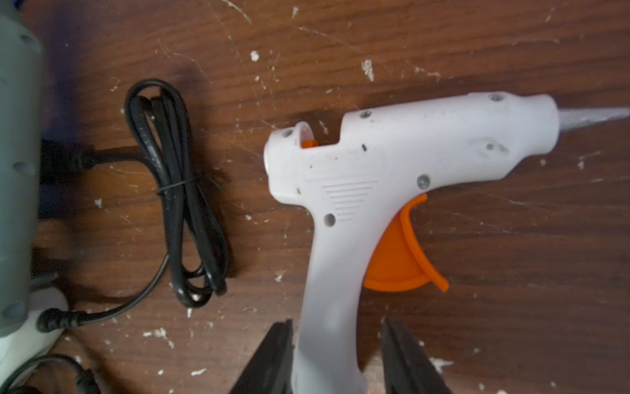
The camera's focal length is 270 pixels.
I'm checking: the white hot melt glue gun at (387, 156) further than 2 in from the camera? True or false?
True.
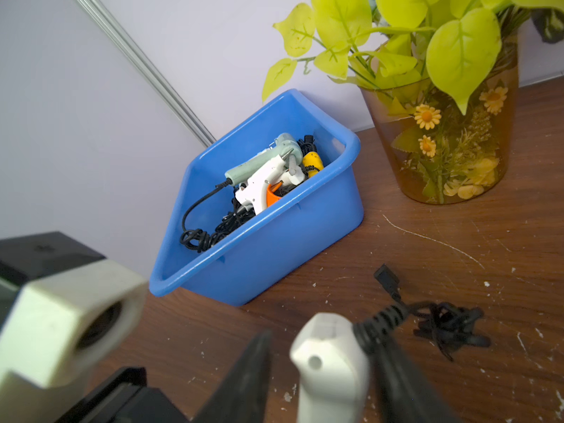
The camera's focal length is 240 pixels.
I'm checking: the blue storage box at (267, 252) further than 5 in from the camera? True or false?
True.
